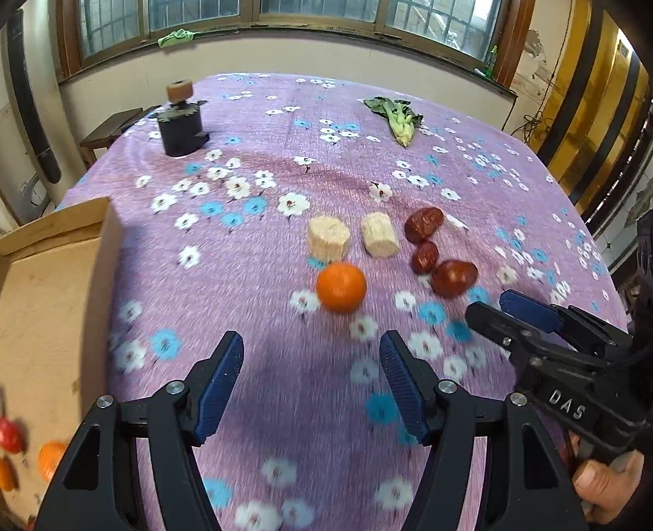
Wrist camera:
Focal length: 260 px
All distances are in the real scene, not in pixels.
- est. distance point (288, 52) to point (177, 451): 132.6cm
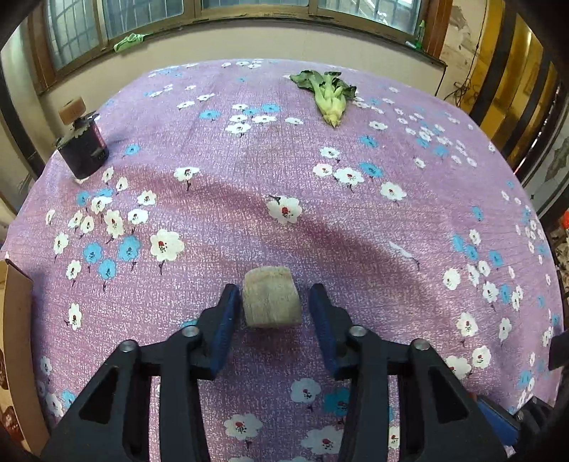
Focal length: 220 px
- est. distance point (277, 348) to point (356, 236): 8.3cm
